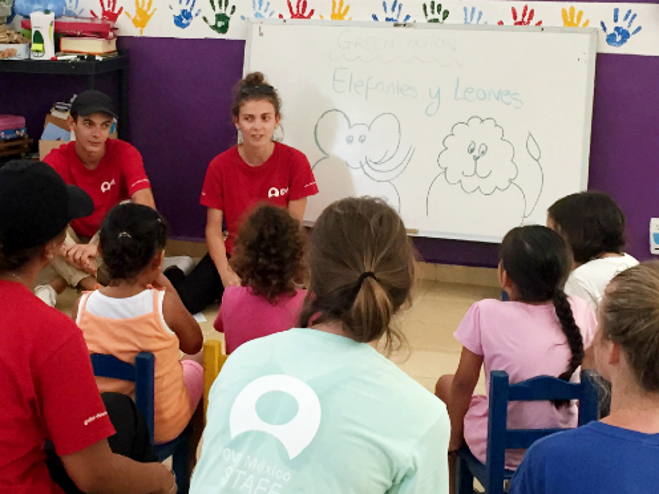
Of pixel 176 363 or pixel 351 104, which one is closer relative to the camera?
pixel 176 363

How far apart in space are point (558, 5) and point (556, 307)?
256cm

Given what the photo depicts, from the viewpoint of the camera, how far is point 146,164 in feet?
17.5

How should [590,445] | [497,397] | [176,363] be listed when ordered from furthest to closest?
[176,363], [497,397], [590,445]

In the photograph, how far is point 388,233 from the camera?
1.64 m

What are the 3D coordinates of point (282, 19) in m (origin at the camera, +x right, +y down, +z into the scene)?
(-0.20, -0.98, 5.01)

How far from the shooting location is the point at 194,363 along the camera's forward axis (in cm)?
287

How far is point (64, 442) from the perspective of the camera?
6.08 feet

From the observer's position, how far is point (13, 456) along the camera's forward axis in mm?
1871

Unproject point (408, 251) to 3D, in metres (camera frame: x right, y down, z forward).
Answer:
(0.11, 0.01, 1.68)

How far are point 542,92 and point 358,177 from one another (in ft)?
2.84

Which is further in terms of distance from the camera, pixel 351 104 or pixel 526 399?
pixel 351 104

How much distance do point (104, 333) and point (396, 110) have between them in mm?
2581

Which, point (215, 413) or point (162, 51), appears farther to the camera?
point (162, 51)

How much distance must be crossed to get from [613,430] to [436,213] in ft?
11.3

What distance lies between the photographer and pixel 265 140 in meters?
4.48

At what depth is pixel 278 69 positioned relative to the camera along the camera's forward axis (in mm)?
5021

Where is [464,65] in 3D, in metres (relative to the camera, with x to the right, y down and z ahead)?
(0.56, -0.75, 4.79)

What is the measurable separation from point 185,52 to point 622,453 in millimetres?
3978

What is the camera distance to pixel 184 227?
17.6ft

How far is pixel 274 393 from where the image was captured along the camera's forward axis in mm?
1537

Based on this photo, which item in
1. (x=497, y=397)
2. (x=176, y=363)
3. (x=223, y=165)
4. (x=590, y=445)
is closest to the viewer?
(x=590, y=445)

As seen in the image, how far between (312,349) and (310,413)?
0.10 metres
